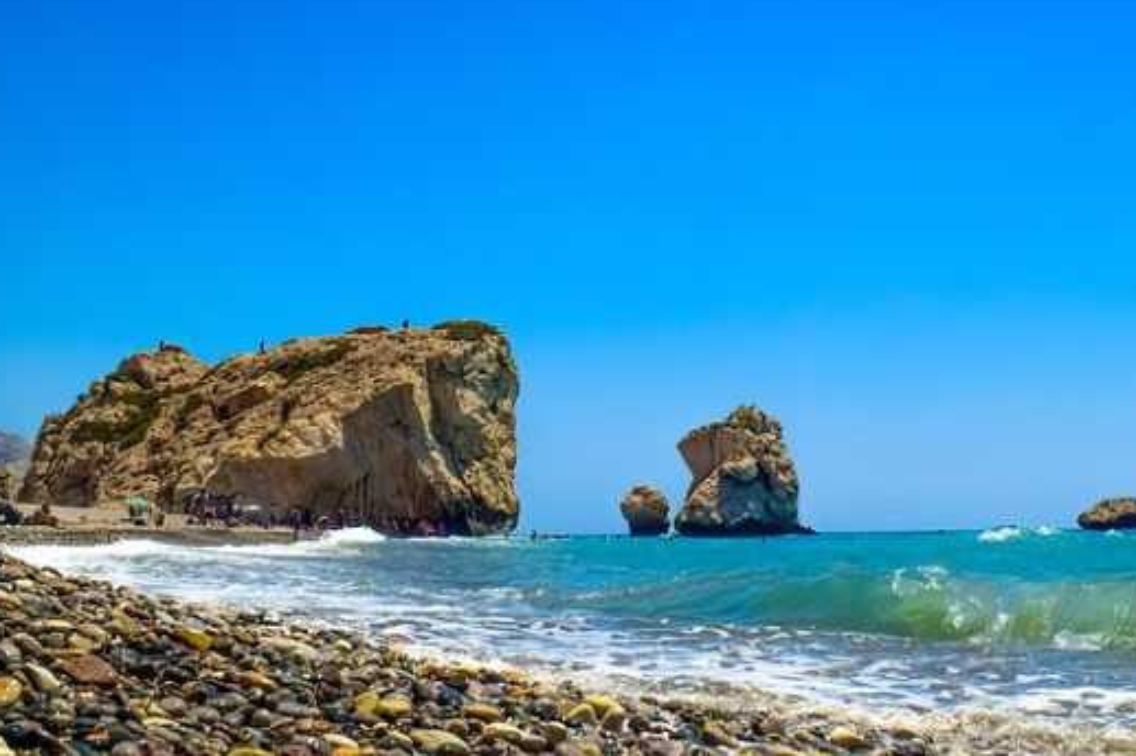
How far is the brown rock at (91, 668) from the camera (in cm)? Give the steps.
Opposite edges: (62, 668), (119, 675)
Physical size ≈ 29.1 cm
Size in the image = √((119 - 62)² + (675 - 668)²) = 57 px
Focal length ≈ 1190 px
Distance = focal length · physical size / size in the image = 1190 · 29.1 / 57 = 607.5 cm
